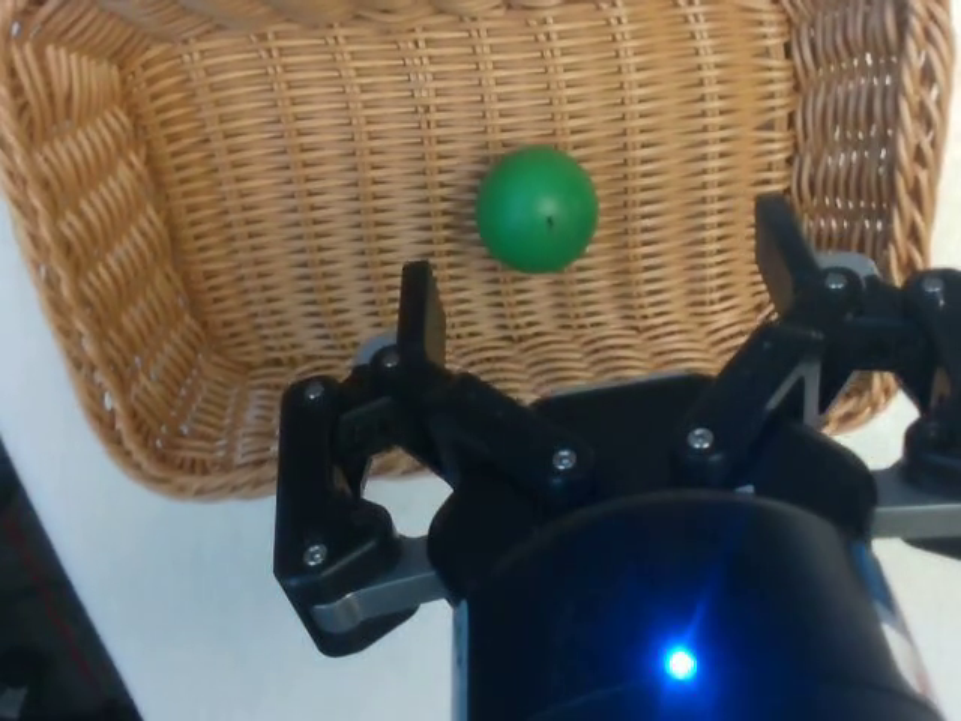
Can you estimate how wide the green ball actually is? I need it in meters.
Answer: About 0.043 m
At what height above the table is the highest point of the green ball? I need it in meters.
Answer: About 0.036 m
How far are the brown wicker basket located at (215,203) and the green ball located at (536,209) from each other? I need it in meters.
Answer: About 0.123 m
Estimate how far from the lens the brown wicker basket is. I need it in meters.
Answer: About 0.347 m
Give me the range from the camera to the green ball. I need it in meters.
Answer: About 0.319 m
